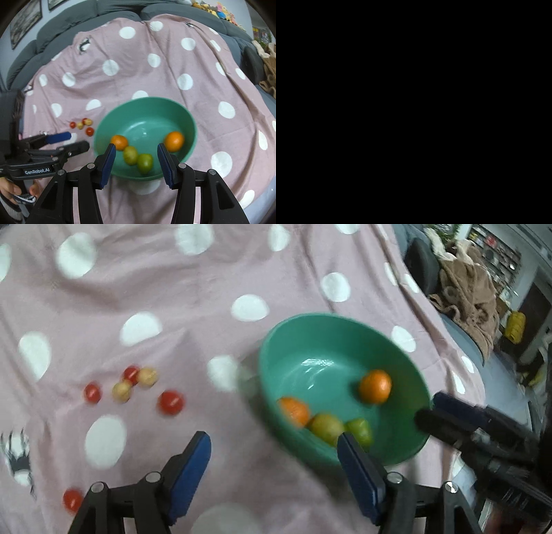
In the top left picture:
What gripper opening do I need for the yellow-green fruit @ (130, 155)?

around 0.032 metres

The green fruit @ (145, 162) or the green bowl @ (147, 99), which one's closer?

the green fruit

Find the distance between the yellow-green fruit @ (130, 155) and the camera.

around 0.209 metres

Camera distance of the pink dotted cloth @ (138, 60)?

around 0.410 metres

